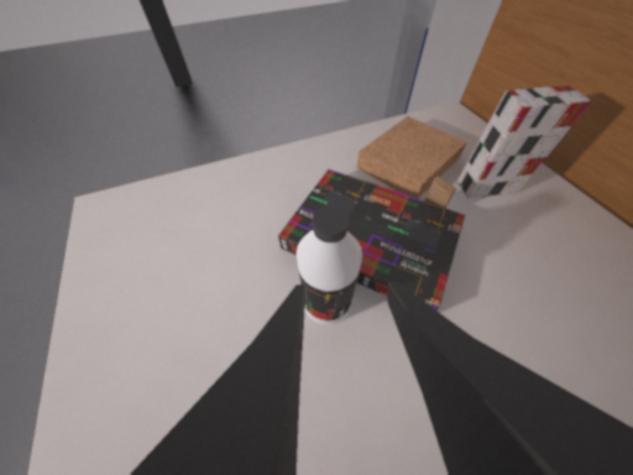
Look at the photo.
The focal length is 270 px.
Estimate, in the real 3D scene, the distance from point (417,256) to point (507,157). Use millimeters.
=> 208
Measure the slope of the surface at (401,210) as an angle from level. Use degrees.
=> 0
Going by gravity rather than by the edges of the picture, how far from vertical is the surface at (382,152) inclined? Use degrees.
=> 90
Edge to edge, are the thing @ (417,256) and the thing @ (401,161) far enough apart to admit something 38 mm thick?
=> no
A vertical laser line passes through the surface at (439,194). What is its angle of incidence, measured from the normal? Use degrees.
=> 90
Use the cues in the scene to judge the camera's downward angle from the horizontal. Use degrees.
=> 54
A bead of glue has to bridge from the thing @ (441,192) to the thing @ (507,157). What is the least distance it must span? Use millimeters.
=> 69
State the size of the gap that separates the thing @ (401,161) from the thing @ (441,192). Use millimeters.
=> 16
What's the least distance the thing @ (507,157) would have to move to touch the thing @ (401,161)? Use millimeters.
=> 28
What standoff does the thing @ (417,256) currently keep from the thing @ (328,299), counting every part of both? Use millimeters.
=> 10
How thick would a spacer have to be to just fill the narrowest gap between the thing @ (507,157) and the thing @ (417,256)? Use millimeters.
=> 74
